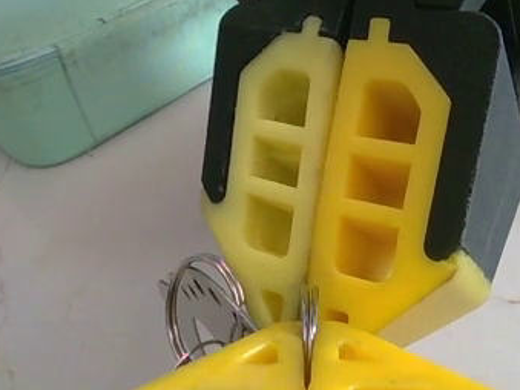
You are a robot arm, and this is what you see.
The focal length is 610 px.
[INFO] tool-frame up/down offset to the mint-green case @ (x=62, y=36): 0.045m down
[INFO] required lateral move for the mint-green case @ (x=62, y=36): left
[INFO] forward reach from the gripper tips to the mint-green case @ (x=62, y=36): 0.319m
